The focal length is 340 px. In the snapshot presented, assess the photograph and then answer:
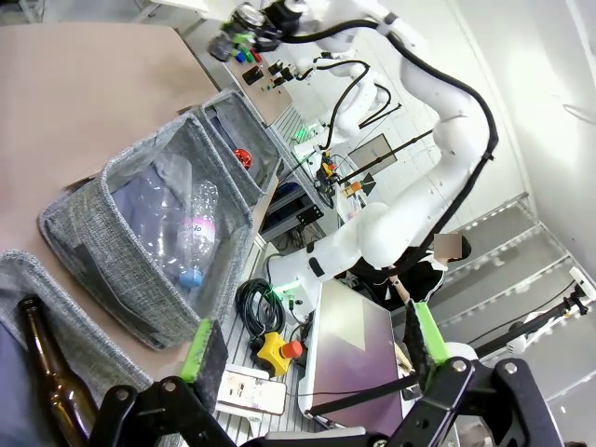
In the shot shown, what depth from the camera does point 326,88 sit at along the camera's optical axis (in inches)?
123.14

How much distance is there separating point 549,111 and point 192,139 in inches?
121.47

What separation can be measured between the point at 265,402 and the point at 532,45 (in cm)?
301.4

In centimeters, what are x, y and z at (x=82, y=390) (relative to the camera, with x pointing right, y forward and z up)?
(-18.3, 22.0, -13.7)

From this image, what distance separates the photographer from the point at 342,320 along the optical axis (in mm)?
1095

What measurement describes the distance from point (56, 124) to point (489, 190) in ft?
13.343

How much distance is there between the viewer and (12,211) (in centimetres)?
26.5

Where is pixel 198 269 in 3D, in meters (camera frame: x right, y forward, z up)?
(-0.152, 0.497, -0.062)

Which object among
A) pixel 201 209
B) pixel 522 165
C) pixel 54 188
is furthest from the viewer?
pixel 522 165

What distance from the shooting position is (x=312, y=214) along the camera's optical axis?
2183 millimetres

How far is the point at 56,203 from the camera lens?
12.68 inches

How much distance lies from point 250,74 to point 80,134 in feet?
5.616

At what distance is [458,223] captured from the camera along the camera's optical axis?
3756 millimetres

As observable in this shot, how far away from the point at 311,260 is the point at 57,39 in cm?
78.7

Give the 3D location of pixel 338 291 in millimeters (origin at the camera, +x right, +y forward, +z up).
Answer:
(145, 1218, -232)

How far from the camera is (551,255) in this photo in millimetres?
3025

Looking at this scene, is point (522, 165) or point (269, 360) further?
point (522, 165)

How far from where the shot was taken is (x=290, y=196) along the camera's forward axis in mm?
2382

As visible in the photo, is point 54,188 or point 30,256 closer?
point 30,256

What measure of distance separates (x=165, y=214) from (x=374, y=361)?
0.845m

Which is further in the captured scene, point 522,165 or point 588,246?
point 522,165

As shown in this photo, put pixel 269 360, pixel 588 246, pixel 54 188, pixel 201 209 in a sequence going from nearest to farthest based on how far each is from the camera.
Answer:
pixel 54 188
pixel 201 209
pixel 269 360
pixel 588 246

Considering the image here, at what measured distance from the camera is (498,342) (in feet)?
1.697
